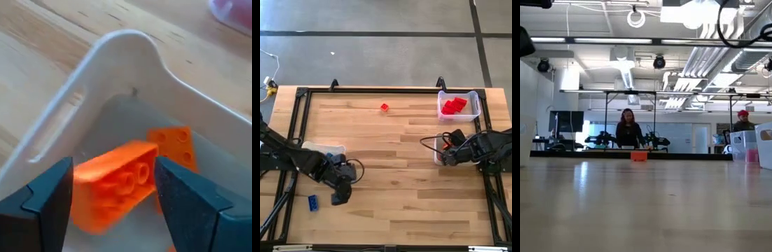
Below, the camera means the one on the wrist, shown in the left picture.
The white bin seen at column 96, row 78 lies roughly 7 centimetres from the fingertips.
